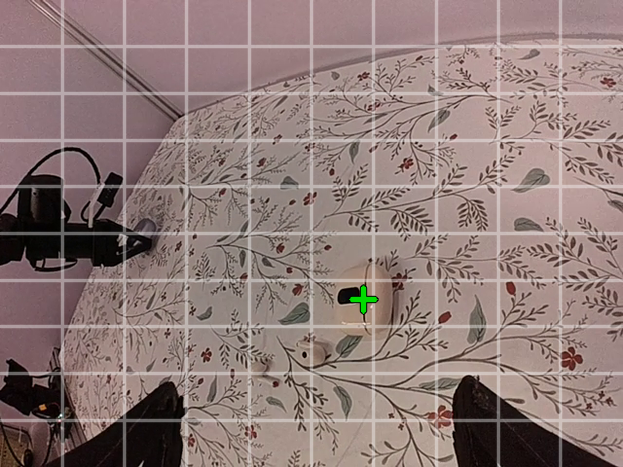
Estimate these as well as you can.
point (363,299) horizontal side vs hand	Right.
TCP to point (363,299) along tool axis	12.4 centimetres.
